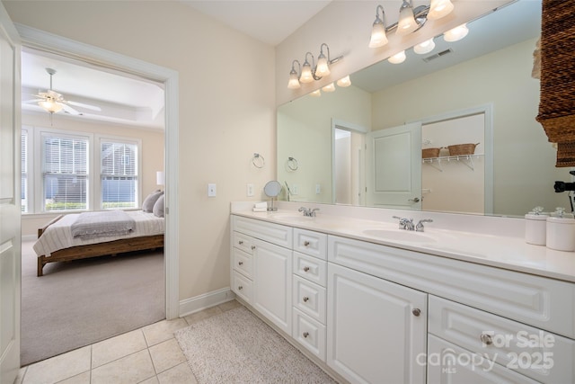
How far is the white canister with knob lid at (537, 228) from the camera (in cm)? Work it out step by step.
Endpoints: (538, 206), (534, 245)
Physical size: about 16.7 cm
Size in pixels = sqrt((538 - 534)^2 + (245 - 206)^2) = 39 px
Focal length: about 230 px
Distance from the camera = focal length * physical size / size in pixels = 230 * 16.7 / 39 = 98.5 cm
